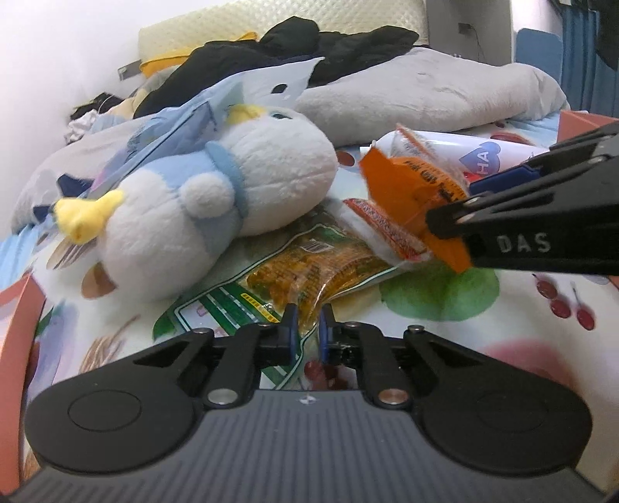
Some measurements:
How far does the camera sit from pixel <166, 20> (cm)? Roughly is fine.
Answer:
About 116 cm from the camera.
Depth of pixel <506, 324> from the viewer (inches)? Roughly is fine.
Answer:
It's about 6 in away.
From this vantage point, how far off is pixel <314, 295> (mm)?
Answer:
Roughly 175 mm.
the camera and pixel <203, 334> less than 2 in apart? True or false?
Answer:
False
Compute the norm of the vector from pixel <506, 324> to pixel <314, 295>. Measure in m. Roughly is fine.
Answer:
~0.13 m
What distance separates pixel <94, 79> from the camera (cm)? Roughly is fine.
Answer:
Estimated at 126 cm.
